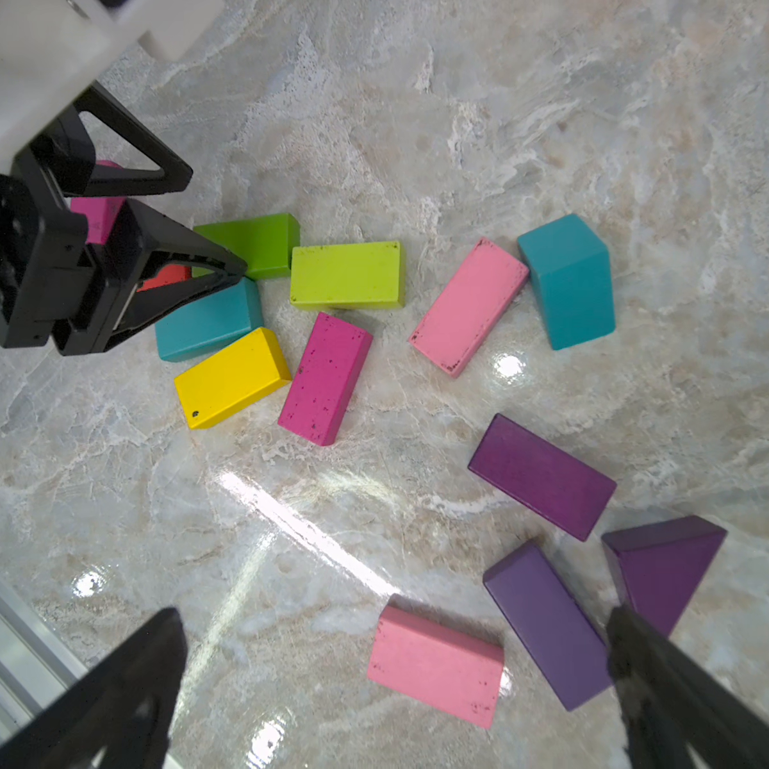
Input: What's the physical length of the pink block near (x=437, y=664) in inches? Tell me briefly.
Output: close to 2.3 in
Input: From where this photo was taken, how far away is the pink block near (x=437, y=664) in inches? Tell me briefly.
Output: 7.8 in, roughly.
